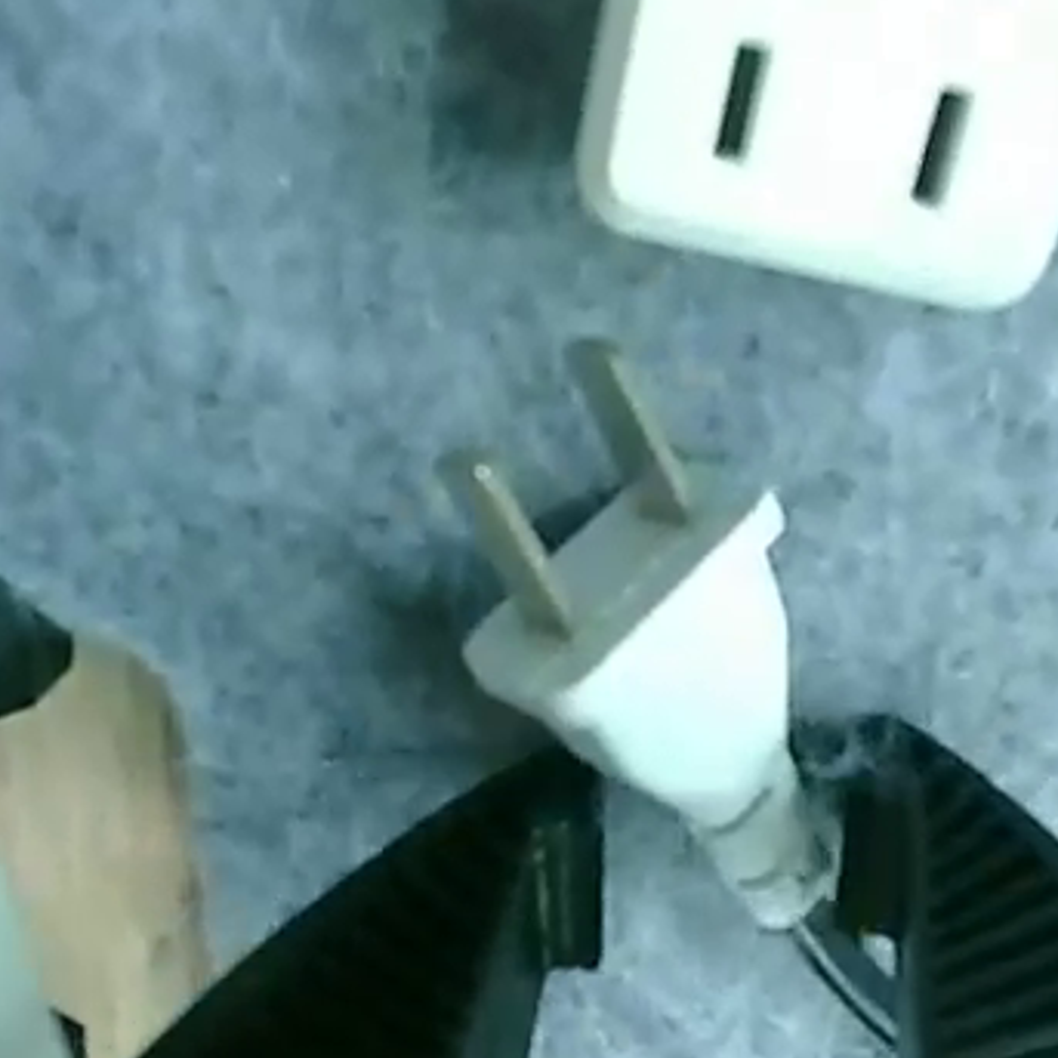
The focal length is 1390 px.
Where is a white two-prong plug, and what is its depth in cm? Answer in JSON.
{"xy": [640, 643], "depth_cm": 9.5}
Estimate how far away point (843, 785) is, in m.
0.114
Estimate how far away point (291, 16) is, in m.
0.094
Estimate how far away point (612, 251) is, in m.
0.100
